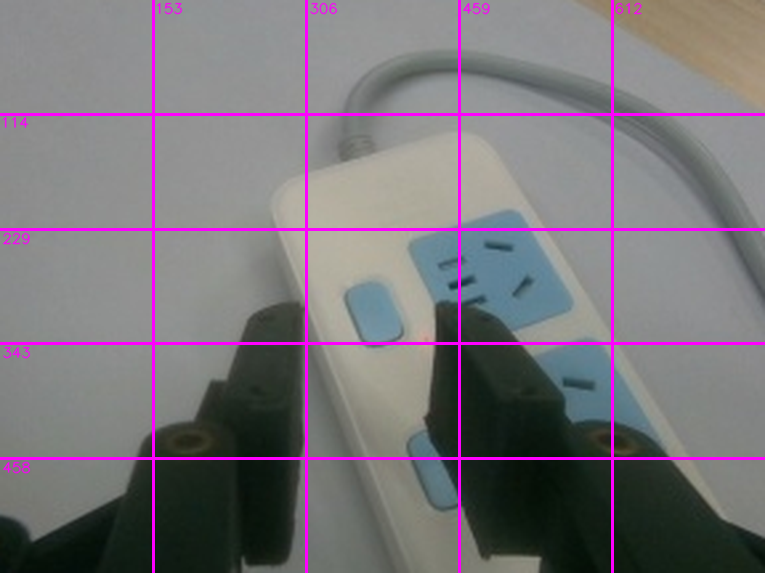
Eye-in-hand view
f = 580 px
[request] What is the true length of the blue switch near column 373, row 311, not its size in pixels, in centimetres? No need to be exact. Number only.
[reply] 2
